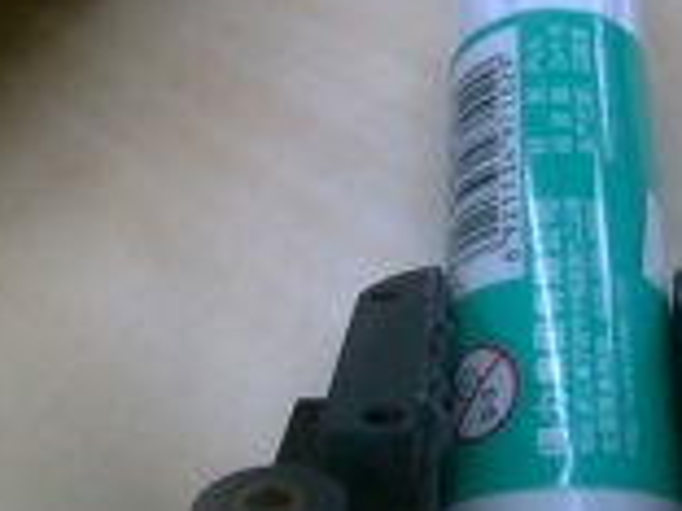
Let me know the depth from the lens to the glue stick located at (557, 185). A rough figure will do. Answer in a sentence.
In this image, the depth of the glue stick located at (557, 185) is roughly 95 millimetres.
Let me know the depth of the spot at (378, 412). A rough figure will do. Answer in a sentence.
In this image, the depth of the spot at (378, 412) is roughly 74 millimetres.
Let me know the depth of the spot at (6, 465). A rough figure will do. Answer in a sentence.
In this image, the depth of the spot at (6, 465) is roughly 127 millimetres.
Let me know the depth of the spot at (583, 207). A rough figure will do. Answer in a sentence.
In this image, the depth of the spot at (583, 207) is roughly 94 millimetres.
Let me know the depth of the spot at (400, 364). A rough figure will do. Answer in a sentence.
In this image, the depth of the spot at (400, 364) is roughly 80 millimetres.
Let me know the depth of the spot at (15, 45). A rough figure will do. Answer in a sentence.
In this image, the depth of the spot at (15, 45) is roughly 159 millimetres.
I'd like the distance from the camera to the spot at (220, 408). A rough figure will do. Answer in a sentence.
From the lens, the spot at (220, 408) is about 125 millimetres away.
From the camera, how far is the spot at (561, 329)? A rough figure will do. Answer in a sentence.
The spot at (561, 329) lies at roughly 88 millimetres from the camera.
